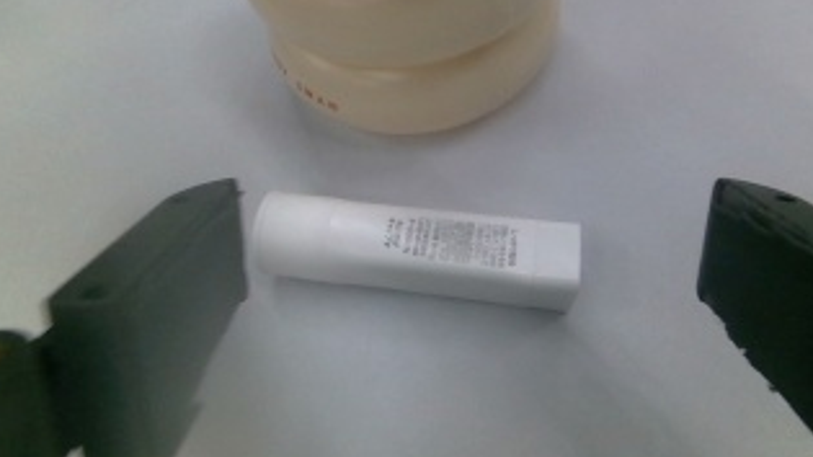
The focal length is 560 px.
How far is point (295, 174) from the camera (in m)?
0.189
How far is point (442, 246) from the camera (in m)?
0.146
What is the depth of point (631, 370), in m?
0.145
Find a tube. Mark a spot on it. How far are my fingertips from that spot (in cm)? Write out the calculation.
Where the fingertips would meet: pixel (466, 202), depth ≈ 11.2 cm
Tube: pixel (419, 249), depth ≈ 14.6 cm
Ahead = object depth − fingertip depth = 14.6 − 11.2 = 3.4 cm
Right of the fingertips ≈ -1.0 cm
Down from the fingertips ≈ 1.4 cm
Total distance = √(ahead² + right² + down²) = √(3.4² + (-1.0)² + 1.4²) = 3.8 cm
